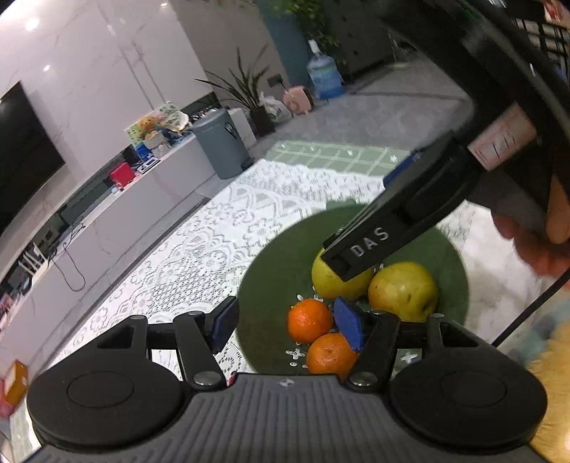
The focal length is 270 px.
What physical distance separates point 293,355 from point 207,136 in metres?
1.490

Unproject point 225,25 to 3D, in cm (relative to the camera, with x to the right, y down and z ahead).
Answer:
(-49.3, -173.0, 160.9)

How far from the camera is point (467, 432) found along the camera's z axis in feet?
0.112

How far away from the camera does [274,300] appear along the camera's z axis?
262mm

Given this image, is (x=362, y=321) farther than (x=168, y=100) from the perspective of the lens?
No

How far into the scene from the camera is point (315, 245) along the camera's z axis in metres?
0.283

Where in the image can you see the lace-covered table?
[200,242]

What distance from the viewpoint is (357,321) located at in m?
0.104

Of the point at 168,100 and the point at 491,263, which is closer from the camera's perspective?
the point at 491,263

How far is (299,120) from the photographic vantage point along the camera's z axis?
1990 millimetres

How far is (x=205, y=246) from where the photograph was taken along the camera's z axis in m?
0.456

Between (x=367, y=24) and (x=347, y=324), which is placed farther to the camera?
(x=367, y=24)

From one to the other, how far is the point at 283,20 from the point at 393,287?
8.790ft

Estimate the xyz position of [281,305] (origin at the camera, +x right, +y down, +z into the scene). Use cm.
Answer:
(-0.5, 6.8, 26.5)

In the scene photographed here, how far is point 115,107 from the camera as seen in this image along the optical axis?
53.09 inches

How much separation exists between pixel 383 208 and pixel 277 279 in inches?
7.20

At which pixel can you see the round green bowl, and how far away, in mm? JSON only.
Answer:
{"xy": [270, 285], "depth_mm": 263}

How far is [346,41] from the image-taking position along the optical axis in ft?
6.937

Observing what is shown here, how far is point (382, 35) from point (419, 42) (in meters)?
3.605
